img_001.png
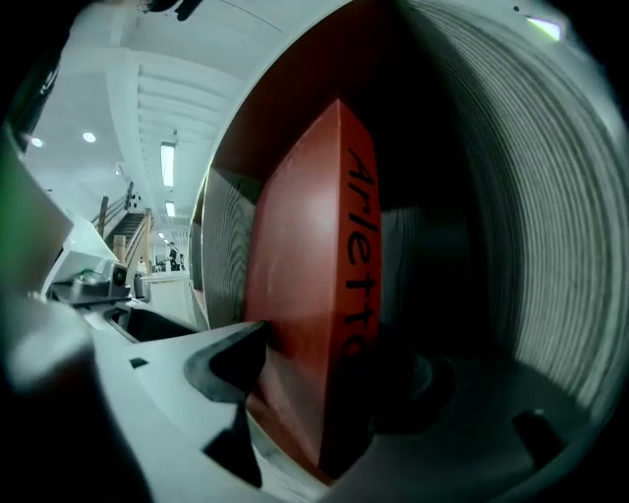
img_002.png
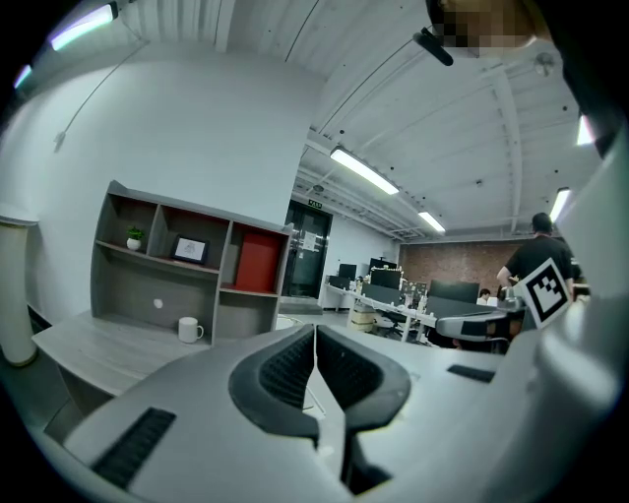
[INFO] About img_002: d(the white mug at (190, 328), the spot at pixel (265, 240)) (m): 0.522
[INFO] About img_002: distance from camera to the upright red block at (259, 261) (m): 0.685
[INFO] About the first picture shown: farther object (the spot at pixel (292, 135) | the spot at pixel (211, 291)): spot at pixel (211, 291)
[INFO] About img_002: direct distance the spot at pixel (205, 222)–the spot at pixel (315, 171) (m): 2.485
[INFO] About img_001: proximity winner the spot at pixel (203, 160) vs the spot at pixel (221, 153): spot at pixel (221, 153)
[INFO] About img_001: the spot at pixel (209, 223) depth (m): 0.165
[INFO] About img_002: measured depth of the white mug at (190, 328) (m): 0.479
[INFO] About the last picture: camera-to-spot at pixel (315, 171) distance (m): 2.607
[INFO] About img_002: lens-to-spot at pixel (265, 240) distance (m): 0.698
